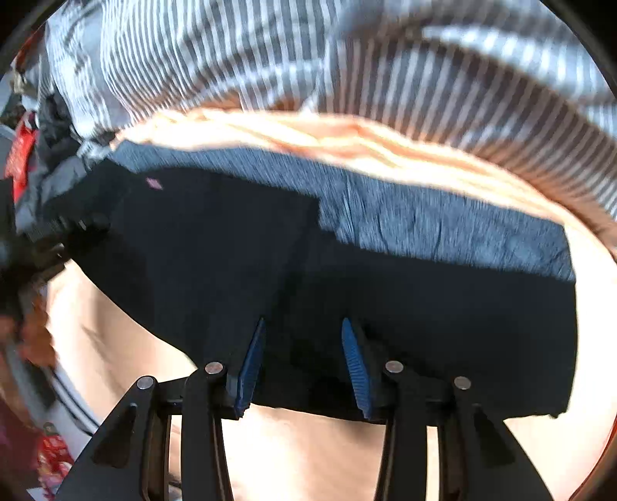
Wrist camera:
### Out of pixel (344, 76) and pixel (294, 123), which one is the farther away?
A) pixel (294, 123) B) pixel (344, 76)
A) pixel (294, 123)

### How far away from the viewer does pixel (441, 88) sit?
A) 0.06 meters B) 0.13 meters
B) 0.13 meters

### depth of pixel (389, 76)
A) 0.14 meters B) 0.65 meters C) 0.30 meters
A) 0.14 meters

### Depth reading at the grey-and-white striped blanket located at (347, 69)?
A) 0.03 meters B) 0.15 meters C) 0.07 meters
B) 0.15 meters

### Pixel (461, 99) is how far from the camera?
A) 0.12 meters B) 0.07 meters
A) 0.12 meters

